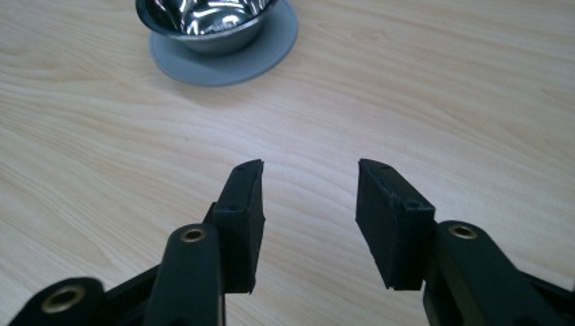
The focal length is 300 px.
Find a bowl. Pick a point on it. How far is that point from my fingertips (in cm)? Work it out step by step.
Where the fingertips would meet: at (310, 185), depth: about 11.2 cm
Bowl: at (202, 21), depth: about 32.3 cm
Ahead = object depth - fingertip depth = 32.3 - 11.2 = 21.1 cm
Right of the fingertips: about -10.1 cm
Down from the fingertips: about -16.5 cm
Straight-line distance = sqrt(ahead^2 + right^2 + down^2) = sqrt(21.1^2 + (-10.1)^2 + (-16.5)^2) = 28.6 cm
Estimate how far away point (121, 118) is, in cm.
27.4
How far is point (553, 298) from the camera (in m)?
0.061
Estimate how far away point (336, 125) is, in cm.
25.8
